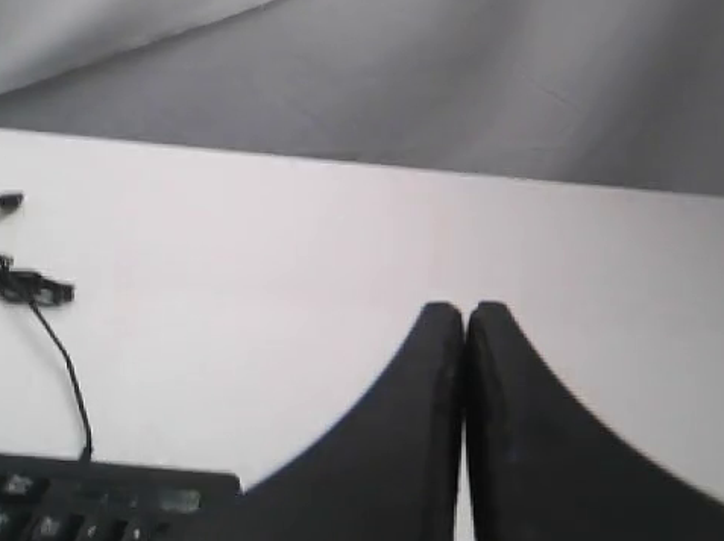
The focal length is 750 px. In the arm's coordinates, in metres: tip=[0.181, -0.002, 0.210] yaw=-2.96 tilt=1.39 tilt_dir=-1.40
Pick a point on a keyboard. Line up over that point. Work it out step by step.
Keyboard: at (47, 519)
Where the gripper would land: below the picture
Gap right in the picture ≈ -0.160 m
Gap up in the picture ≈ 0.127 m
Picture right, in the arm's axes = (cos(yaw), sin(yaw)) = (cos(-2.96), sin(-2.96)) = (-0.984, -0.181)
Picture up, in the arm's axes = (-sin(yaw), cos(yaw)) = (0.181, -0.984)
Move = gap right × picture right + gap up × picture up = -0.160 × (-0.984, -0.181) + 0.127 × (0.181, -0.984) = (0.180, -0.096) m
New position = tip + move = (0.181, -0.002) + (0.180, -0.096) = (0.361, -0.098) m
Distance to move = √(0.180² + (-0.096)²) = 0.204 m
Lined up before moving (within 0.02 m)? 0.204 ≥ 0.02, so no
